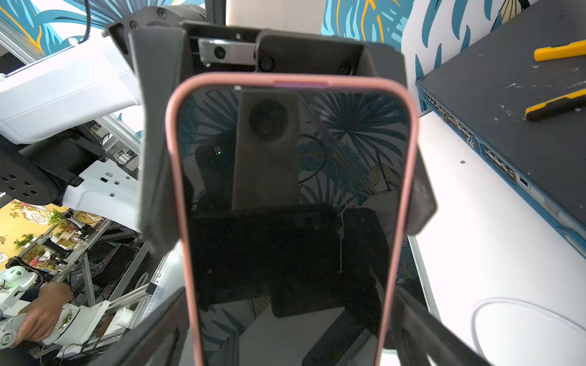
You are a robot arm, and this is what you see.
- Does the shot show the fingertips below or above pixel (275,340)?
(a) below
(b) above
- b
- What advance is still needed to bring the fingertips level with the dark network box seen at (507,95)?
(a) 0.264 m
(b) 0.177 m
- a
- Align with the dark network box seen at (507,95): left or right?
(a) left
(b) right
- b
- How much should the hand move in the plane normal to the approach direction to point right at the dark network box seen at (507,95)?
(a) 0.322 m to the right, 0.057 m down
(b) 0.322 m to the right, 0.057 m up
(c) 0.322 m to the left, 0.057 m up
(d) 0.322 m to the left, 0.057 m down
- b
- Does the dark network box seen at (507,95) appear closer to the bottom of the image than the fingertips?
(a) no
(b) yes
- a
